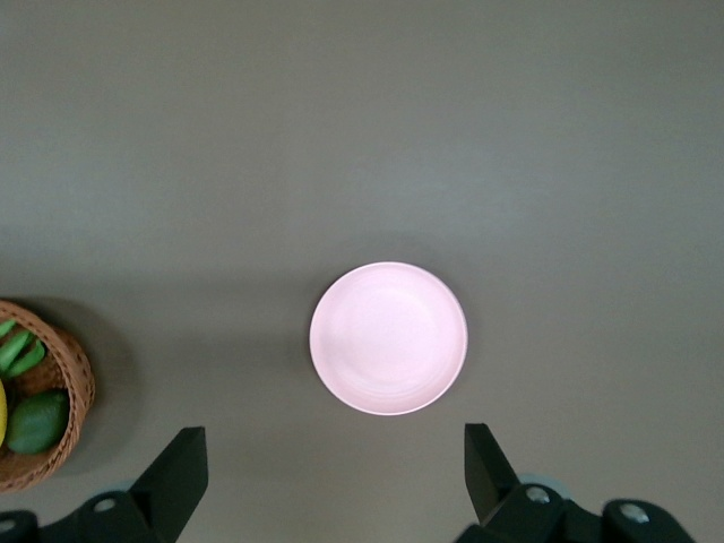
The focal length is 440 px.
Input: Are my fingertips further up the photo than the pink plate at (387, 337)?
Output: No.
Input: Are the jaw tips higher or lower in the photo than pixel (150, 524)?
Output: Higher.
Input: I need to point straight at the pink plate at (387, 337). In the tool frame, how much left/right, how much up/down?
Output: 0.044 metres right, then 0.071 metres down.
